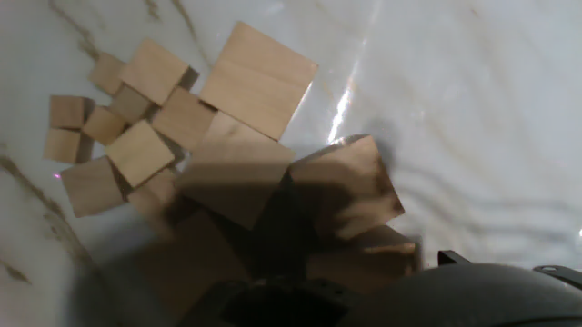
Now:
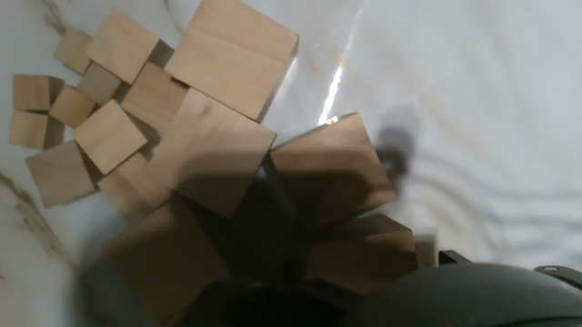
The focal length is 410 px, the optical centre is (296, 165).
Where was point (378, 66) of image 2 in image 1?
[385, 91]
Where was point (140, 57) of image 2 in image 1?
[170, 82]
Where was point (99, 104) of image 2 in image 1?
[130, 123]
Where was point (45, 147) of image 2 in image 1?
[78, 162]
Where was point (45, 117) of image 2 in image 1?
[78, 134]
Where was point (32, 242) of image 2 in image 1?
[59, 251]
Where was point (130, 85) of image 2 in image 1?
[160, 107]
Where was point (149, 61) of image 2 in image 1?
[179, 85]
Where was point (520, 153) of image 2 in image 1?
[514, 172]
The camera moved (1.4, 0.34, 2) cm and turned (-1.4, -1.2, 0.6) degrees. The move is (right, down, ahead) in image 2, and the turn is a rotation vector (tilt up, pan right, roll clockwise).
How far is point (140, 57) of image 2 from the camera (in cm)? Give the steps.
Same point in image 1: (170, 82)
Lens distortion: small
Without the rotation = (170, 82) rotated by (1.4, 1.2, -0.6) degrees = (178, 73)
Parallax in x = 178 - 140 = 38 px
Pixels from centre = 178 - 296 = -118 px
Depth = (focal length * move right - pixels from centre * move ahead) / parallax = (410 * 1.4 - (-118) * 2) / 38 = (574 - (-236)) / 38 = 810 / 38 = 21.3 cm
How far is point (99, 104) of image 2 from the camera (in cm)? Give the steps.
Same point in image 1: (130, 123)
Lens distortion: small
Without the rotation = (130, 123) rotated by (1.4, 1.2, -0.6) degrees = (139, 115)
Parallax in x = 139 - 99 = 40 px
Pixels from centre = 139 - 296 = -157 px
Depth = (focal length * move right - pixels from centre * move ahead) / parallax = (410 * 1.4 - (-157) * 2) / 40 = (574 - (-314)) / 40 = 888 / 40 = 22.2 cm
